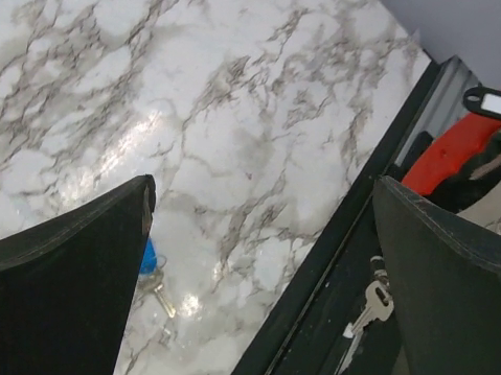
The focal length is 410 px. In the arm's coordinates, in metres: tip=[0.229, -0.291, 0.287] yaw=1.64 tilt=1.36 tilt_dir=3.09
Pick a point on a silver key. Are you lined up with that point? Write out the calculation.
Silver key: at (153, 283)
Going straight down, the gripper lands at: (126, 271)
Error right in the picture ≈ 0.024 m
Error up in the picture ≈ -0.009 m
Picture right, in the arm's axes = (cos(yaw), sin(yaw)) = (cos(1.64), sin(1.64)) = (-0.069, 0.998)
Picture up, in the arm's axes = (-sin(yaw), cos(yaw)) = (-0.998, -0.069)
Move = error right · picture right + error up · picture up = 0.024 · (-0.069, 0.998) + (-0.009) · (-0.998, -0.069) = (0.007, 0.025) m
New position = tip + move = (0.229, -0.291) + (0.007, 0.025) = (0.236, -0.266) m
Distance to move = √(0.007² + 0.025²) = 0.026 m
Lined up (within 0.02 m)? 0.026 ≥ 0.02, so no
